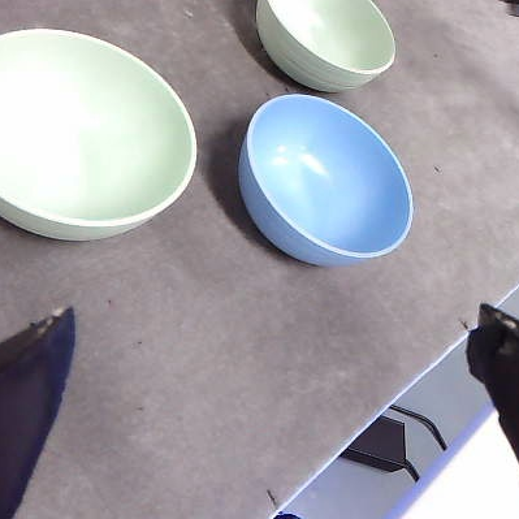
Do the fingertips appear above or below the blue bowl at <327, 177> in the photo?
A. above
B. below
B

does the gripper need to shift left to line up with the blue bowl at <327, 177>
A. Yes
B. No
B

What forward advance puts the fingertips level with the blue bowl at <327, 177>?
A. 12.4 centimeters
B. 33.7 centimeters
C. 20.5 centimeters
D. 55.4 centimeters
B

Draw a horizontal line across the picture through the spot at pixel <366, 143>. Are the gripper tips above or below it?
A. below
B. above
A

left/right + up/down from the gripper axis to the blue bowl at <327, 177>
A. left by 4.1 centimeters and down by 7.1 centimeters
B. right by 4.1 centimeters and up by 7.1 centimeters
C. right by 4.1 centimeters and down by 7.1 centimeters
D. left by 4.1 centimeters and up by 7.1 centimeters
C

